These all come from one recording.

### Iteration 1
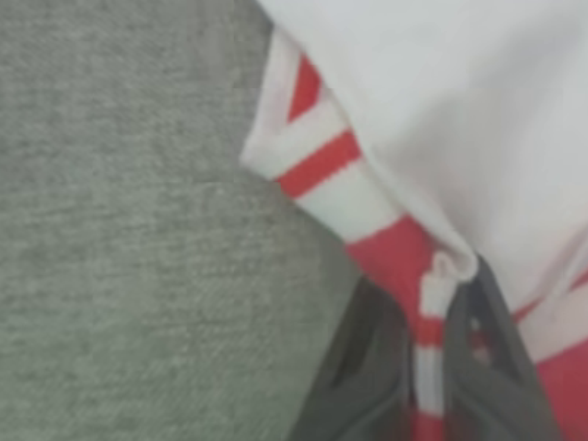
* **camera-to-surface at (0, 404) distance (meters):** 0.107
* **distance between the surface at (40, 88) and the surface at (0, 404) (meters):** 0.046

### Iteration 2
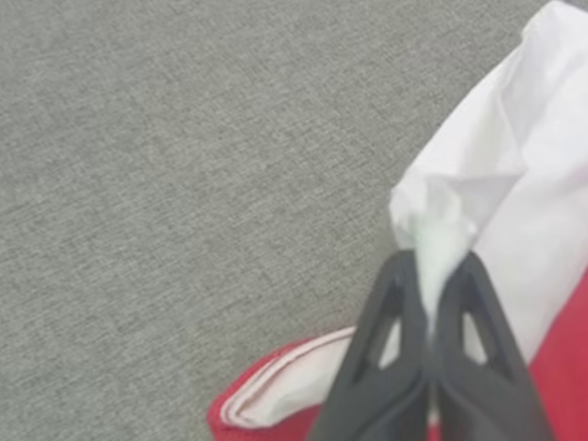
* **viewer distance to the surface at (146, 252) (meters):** 0.244
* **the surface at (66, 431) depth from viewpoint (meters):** 0.216
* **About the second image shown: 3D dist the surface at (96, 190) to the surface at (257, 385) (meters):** 0.092
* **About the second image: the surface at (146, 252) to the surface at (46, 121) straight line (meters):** 0.070
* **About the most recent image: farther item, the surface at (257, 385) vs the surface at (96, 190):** surface at (96, 190)
